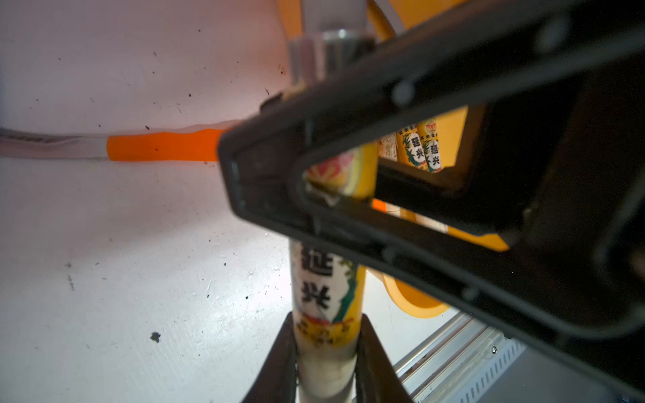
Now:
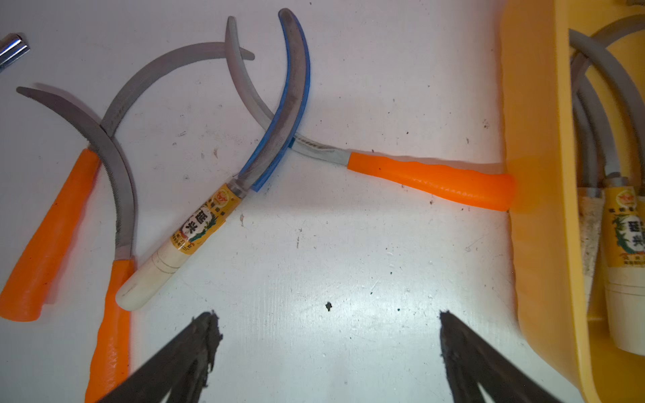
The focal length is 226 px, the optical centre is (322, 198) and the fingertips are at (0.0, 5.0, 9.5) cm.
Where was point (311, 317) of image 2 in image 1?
[136, 361]
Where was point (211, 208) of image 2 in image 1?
out of view
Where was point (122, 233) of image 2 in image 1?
out of view
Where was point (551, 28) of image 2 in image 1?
out of view
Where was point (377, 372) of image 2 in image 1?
[244, 369]
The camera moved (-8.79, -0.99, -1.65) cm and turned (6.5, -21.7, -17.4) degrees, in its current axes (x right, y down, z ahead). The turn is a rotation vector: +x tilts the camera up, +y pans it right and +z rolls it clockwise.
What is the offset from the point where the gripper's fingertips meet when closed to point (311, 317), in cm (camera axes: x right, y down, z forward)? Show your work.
Match in image 1: (136, 361)
Lens distortion: small
With the camera's turn undone = (136, 361) rotated by (-6.5, 21.7, 17.4) degrees = (208, 316)
Shift in x = 208 - 311 = -103 px
Pixels from centre = 208 - 322 = -114 px
Depth = (focal length * move right - pixels from centre * move ahead) / shift = (226 * (-8.79) - (-114) * (-1.65)) / (-103) = (-1986.54 - 188.1) / (-103) = -2174.64 / (-103) = 21.1 cm
Right of the camera: about -1.1 cm
Down from the camera: about 10.5 cm
From the fingertips = (right, down, depth) - fingertips = (-1.1, 10.5, 21.1) - (0.0, 5.0, 9.5) = (-1.1, 5.5, 11.6) cm
If I closed now, would that point be between the fingertips? no
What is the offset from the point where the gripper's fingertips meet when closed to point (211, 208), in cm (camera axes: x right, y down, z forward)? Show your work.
Match in image 1: out of view, so can't triangulate
Depth: about 19.1 cm
Right of the camera = (x - centre x) * depth / focal length = (211 - 322) * 19.1 / 226 = -9.4 cm
Down from the camera = (y - centre y) * depth / focal length = (208 - 198) * 19.1 / 226 = 0.8 cm
From the fingertips = (right, down, depth) - fingertips = (-9.4, 0.8, 19.1) - (0.0, 5.0, 9.5) = (-9.4, -4.2, 9.6) cm
If I closed now, would that point be between the fingertips? no
